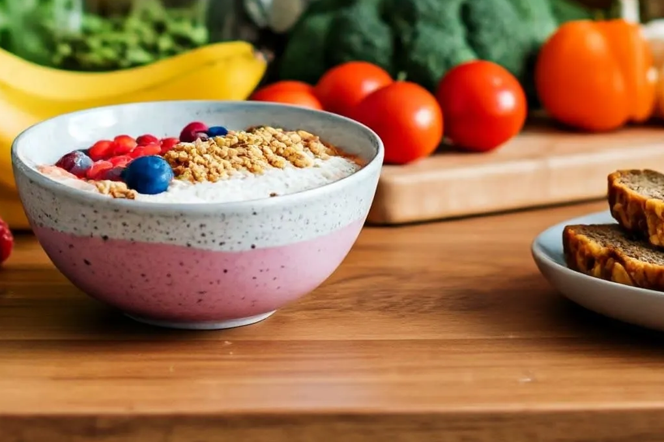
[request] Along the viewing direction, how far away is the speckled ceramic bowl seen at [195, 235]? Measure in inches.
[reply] Around 34.8 inches.
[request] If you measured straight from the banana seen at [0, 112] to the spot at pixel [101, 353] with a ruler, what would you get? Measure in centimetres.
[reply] They're about 15.5 centimetres apart.
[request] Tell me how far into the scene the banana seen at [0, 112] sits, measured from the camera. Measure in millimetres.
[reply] About 1018 millimetres.
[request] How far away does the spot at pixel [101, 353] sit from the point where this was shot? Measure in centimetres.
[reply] It's roughly 89.8 centimetres from the lens.
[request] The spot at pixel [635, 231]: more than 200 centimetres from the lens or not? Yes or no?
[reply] no
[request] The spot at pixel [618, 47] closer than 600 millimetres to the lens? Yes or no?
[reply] no
